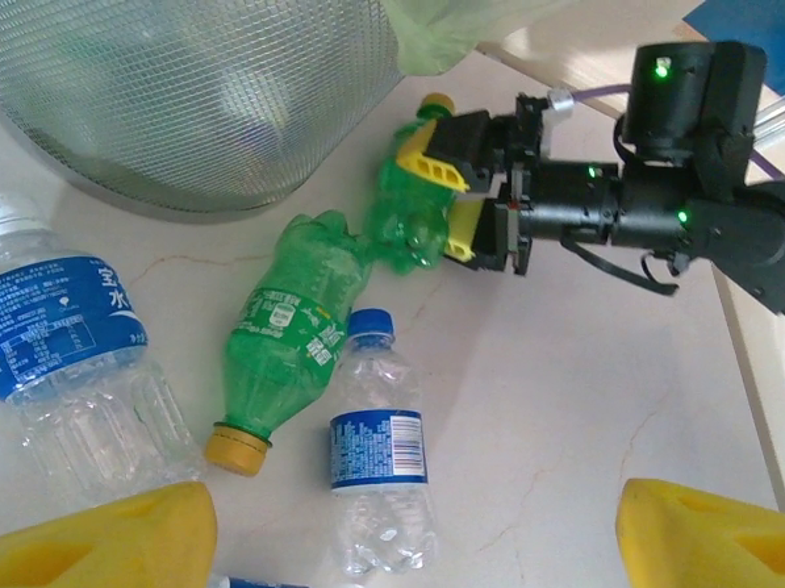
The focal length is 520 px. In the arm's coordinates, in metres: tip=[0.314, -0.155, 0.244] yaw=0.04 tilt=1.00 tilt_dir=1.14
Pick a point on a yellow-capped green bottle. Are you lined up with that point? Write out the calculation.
Yellow-capped green bottle: pixel (295, 334)
Going straight down, the gripper lands at: (166, 526)
Offset right in the image ≈ 0.038 m
Offset up in the image ≈ 0.093 m
Image right, in the arm's axes = (cos(yaw), sin(yaw)) = (cos(0.04), sin(0.04)) = (0.999, 0.040)
Image up, in the arm's axes = (-sin(yaw), cos(yaw)) = (-0.040, 0.999)
Move = offset right × image right + offset up × image up = 0.038 × (0.999, 0.040) + 0.093 × (-0.040, 0.999) = (0.034, 0.094) m
New position = tip + move = (0.314, -0.155) + (0.034, 0.094) = (0.348, -0.061) m
Length of the move = √(0.034² + 0.094²) = 0.100 m
Lined up (within 0.02 m)? 0.100 ≥ 0.02, so no
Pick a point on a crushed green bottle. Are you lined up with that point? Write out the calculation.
Crushed green bottle: pixel (409, 224)
Going straight down, the gripper lands at: (166, 526)
Offset right in the image ≈ 0.116 m
Offset up in the image ≈ 0.192 m
Image right, in the arm's axes = (cos(yaw), sin(yaw)) = (cos(0.04), sin(0.04)) = (0.999, 0.040)
Image up, in the arm's axes = (-sin(yaw), cos(yaw)) = (-0.040, 0.999)
Move = offset right × image right + offset up × image up = 0.116 × (0.999, 0.040) + 0.192 × (-0.040, 0.999) = (0.108, 0.196) m
New position = tip + move = (0.314, -0.155) + (0.108, 0.196) = (0.422, 0.041) m
Length of the move = √(0.108² + 0.196²) = 0.224 m
Lined up (within 0.02 m)? 0.224 ≥ 0.02, so no
